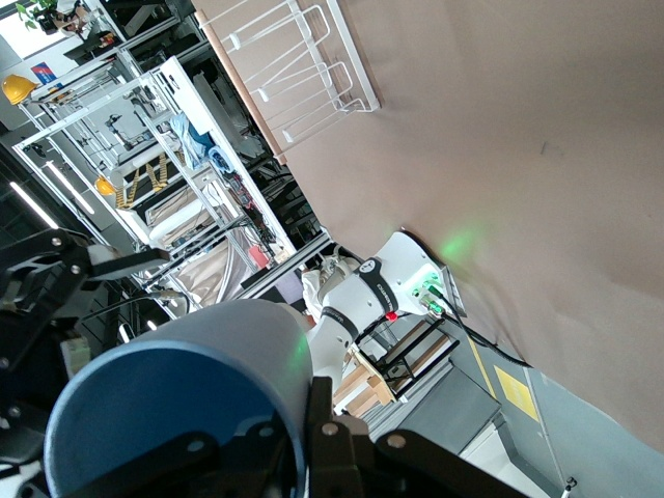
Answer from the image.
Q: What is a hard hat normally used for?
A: It protects the wearer's head from falling objects and bumps.
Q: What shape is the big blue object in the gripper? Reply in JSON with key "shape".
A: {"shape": "cylinder"}
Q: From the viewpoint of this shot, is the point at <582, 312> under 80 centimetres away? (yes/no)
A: yes
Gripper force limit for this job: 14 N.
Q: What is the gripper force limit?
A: 14 N
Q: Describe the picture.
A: A tilted wrist-camera view of a workshop shows a blue cup-like object by black gripper parts, a white robot arm with a green light, a white wire rack and metal-framed shelving.
